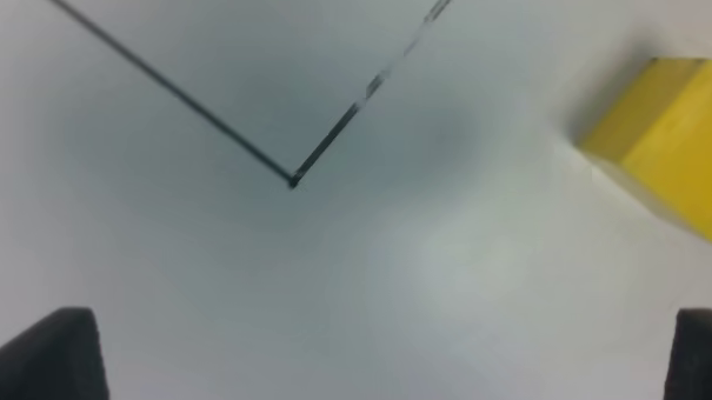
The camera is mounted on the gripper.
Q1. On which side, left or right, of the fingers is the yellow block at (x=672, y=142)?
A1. Easy: right.

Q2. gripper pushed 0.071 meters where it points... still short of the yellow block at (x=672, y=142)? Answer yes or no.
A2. yes

